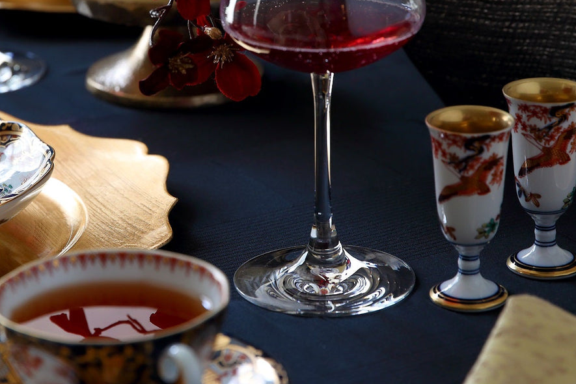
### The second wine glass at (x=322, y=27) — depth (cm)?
80.6 centimetres

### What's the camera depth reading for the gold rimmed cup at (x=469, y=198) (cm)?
79.8 centimetres

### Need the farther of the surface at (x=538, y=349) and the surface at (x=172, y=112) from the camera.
The surface at (x=172, y=112)

